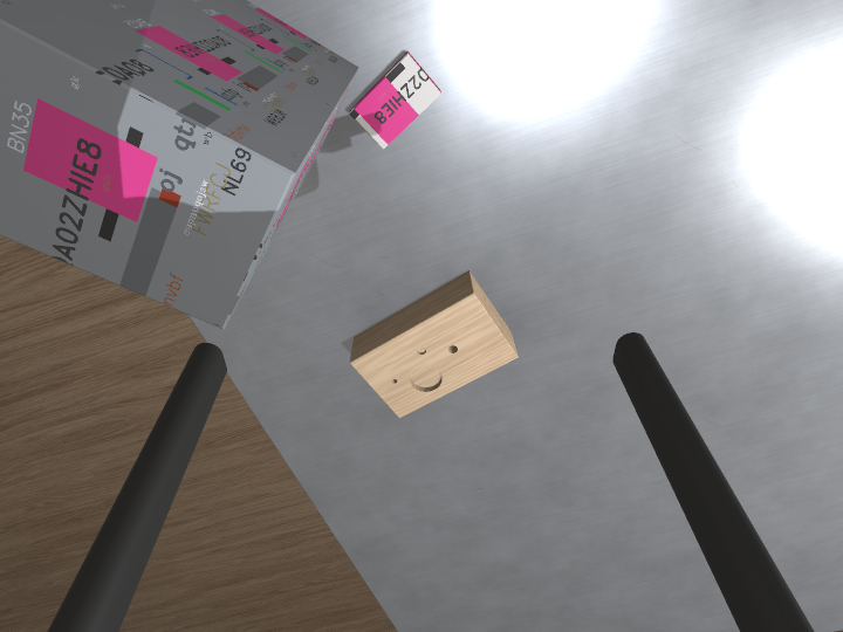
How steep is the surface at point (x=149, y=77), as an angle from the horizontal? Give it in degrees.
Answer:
90°
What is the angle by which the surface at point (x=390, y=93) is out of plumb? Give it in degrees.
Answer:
90°
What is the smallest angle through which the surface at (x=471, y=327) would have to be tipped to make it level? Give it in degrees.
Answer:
0°
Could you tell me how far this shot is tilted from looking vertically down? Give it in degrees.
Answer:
31°
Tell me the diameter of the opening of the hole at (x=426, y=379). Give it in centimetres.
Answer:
2.8 centimeters
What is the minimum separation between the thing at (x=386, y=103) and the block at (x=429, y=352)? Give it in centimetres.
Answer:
12.4 centimeters
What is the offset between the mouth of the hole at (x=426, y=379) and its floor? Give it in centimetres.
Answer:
0.6 centimeters
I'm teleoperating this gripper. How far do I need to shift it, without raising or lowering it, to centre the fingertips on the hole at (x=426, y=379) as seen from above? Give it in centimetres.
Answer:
21.0 centimeters
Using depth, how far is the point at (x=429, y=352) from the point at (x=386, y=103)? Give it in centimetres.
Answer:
19.5 centimeters
